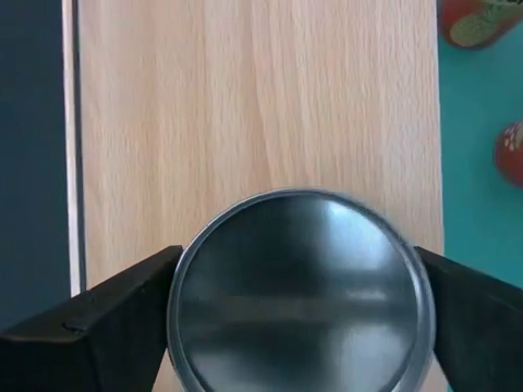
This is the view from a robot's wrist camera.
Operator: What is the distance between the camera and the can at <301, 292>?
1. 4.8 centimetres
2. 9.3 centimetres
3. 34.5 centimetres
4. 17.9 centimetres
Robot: 2
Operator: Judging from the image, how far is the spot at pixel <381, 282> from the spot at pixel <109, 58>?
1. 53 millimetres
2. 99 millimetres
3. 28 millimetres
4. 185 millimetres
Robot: 4
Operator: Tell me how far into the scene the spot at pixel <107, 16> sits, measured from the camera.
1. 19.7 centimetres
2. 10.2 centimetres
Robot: 1
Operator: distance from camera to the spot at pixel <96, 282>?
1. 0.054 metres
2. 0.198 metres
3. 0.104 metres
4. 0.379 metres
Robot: 2
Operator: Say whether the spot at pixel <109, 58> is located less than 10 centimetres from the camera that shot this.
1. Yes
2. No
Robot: 2
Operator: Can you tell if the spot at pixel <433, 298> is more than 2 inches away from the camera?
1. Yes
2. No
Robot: 1
